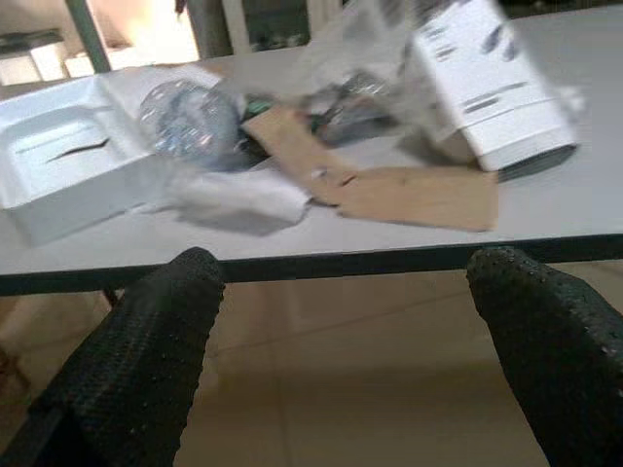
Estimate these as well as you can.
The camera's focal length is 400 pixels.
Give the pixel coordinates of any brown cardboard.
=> (388, 185)
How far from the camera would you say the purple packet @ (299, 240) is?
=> There isn't a purple packet in this view.
